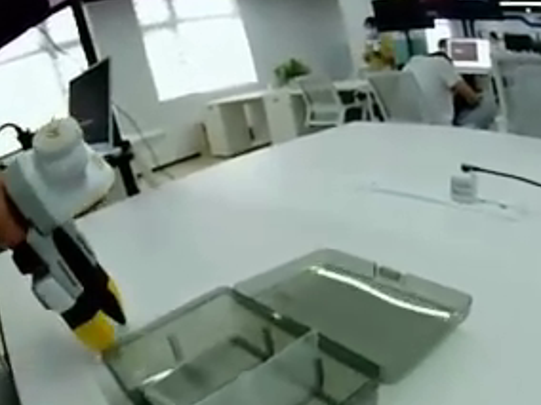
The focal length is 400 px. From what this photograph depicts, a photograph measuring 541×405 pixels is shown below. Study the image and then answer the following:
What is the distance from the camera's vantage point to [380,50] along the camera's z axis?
149.51 inches

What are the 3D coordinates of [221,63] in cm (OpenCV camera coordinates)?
(-63.3, -203.7, 558.5)

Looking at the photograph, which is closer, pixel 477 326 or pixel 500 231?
pixel 477 326

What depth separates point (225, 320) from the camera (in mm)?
323

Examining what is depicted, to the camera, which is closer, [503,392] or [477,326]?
[503,392]

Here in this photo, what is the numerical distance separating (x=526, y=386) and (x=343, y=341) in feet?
0.465

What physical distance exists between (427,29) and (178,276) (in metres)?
3.912

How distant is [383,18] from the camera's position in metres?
3.634

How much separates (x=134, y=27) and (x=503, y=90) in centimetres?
470.1

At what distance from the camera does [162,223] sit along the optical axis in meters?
0.669

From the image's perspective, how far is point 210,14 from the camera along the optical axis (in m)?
5.441

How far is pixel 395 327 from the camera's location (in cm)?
27.3

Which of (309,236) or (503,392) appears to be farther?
(309,236)

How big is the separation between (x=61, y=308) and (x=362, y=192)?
495mm

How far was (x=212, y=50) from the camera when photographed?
5.489 m

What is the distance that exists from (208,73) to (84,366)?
5577 millimetres

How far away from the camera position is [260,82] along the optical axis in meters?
5.955

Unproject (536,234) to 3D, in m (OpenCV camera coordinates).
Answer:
(0.333, 0.020, 0.424)

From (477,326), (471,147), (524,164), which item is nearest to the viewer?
(477,326)

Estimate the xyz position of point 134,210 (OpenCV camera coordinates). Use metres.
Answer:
(-0.278, 0.010, 0.797)

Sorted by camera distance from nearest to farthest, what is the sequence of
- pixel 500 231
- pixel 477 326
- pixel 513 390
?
pixel 513 390
pixel 477 326
pixel 500 231

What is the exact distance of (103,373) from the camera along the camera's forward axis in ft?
0.992

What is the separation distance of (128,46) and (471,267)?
17.529 feet
